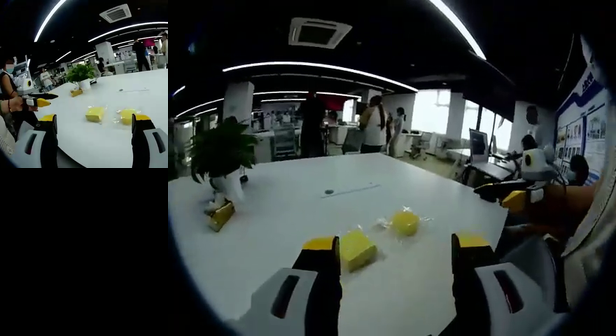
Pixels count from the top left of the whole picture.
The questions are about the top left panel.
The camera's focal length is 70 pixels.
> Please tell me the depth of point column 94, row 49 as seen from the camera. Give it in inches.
I'd say 211.1in.
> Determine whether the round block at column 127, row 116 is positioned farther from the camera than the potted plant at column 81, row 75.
no
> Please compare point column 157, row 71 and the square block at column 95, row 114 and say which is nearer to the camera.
Looks like the square block at column 95, row 114.
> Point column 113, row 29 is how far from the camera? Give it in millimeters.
2900mm, roughly.
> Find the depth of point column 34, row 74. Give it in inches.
Approximately 208.9in.
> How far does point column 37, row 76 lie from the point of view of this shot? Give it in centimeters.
Point column 37, row 76 sits about 543.1cm away.
